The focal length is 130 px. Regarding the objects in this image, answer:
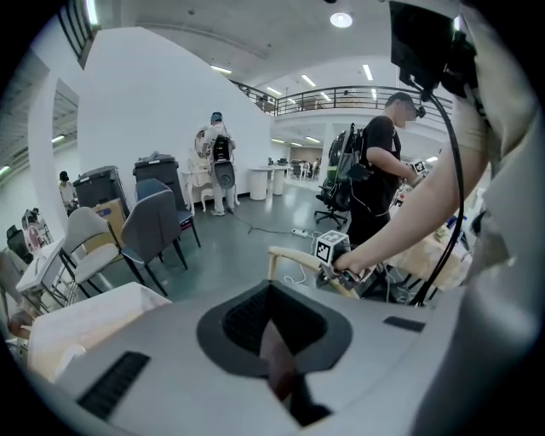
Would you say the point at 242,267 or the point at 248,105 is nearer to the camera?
the point at 242,267

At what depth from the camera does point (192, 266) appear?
1.123 m

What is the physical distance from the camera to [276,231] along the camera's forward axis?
1.861 metres

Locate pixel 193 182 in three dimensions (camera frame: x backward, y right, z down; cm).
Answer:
(-189.2, -125.4, -57.8)

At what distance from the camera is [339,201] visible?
1.807m

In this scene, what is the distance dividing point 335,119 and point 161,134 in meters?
4.315

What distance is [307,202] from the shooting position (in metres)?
3.178

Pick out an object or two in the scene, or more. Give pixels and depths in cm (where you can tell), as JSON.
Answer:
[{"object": "armrest", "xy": [294, 256]}, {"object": "backrest", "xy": [150, 225], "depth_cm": 58.5}]

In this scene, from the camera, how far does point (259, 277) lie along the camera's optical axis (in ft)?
3.663

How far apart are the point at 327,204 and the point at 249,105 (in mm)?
2793

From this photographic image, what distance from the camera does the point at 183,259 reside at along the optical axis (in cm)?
104.8

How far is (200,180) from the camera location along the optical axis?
1.964 meters

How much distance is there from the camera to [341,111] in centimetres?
277.2

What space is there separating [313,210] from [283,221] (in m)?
0.942

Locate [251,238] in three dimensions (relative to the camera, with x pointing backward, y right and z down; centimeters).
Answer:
(-166.5, -24.3, 26.7)

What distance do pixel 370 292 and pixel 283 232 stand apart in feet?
4.223

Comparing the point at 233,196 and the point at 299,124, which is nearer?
the point at 233,196

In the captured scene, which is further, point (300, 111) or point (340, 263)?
point (300, 111)
